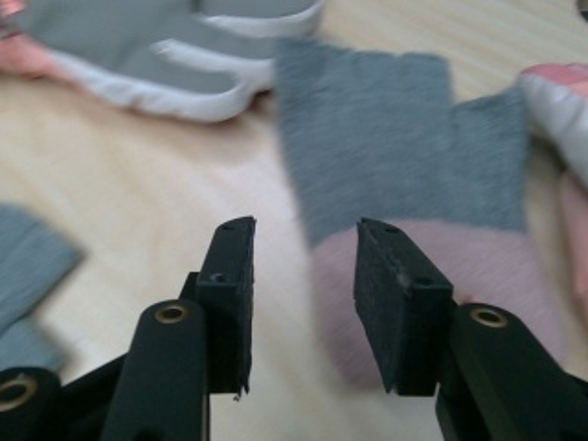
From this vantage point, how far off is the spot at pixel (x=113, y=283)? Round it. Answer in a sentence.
The scene depth at the spot at pixel (x=113, y=283) is 0.16 m.
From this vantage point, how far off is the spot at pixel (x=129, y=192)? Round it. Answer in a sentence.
The scene depth at the spot at pixel (x=129, y=192) is 0.18 m.
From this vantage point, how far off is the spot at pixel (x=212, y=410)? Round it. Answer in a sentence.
The scene depth at the spot at pixel (x=212, y=410) is 0.14 m.
